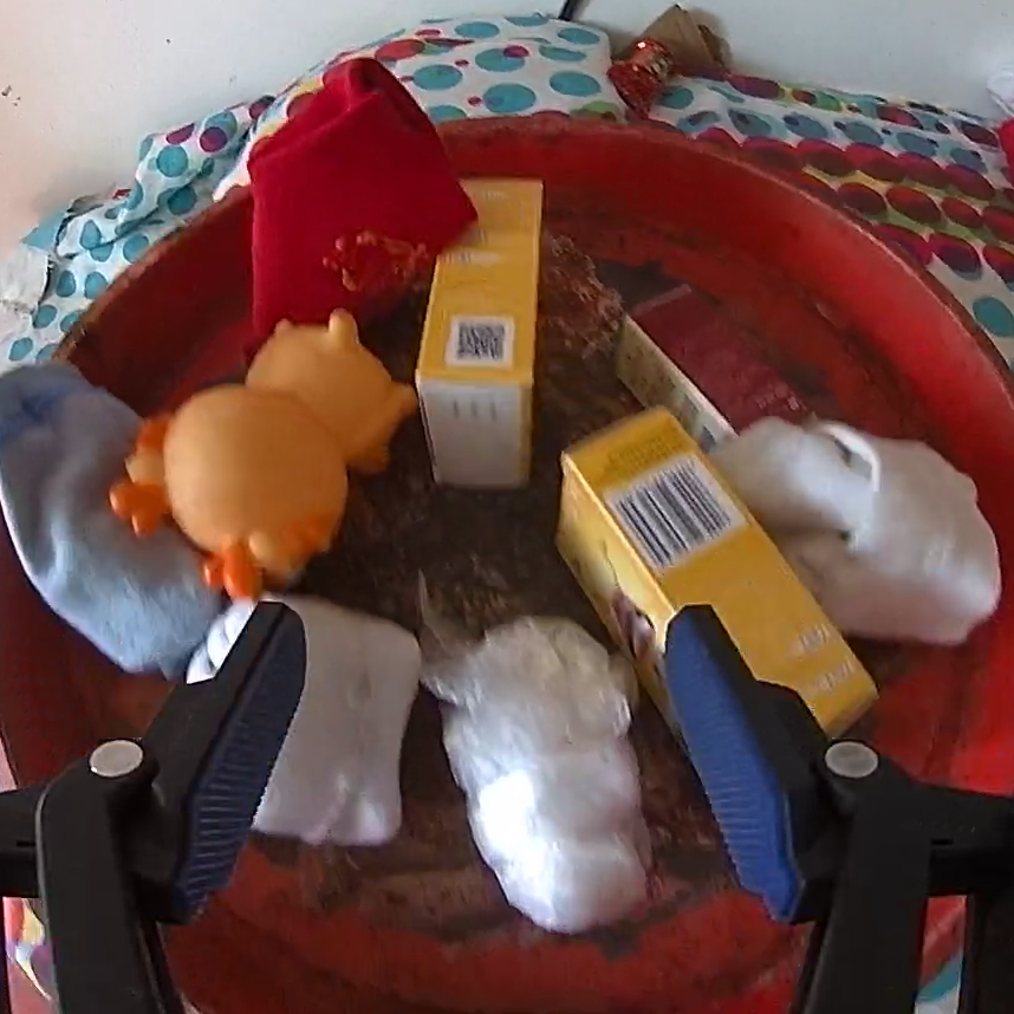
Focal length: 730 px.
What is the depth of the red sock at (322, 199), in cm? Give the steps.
Physical size ≈ 5.8 cm
Edge pixels: (250, 233), (443, 143)
Size in the image = √((443 - 250)² + (233 - 143)²) = 213 px
Distance from the camera = focal length · physical size / size in the image = 730 · 5.8 / 213 = 19.9 cm
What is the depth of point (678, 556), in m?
0.152
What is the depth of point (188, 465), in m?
0.166
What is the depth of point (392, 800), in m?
0.152
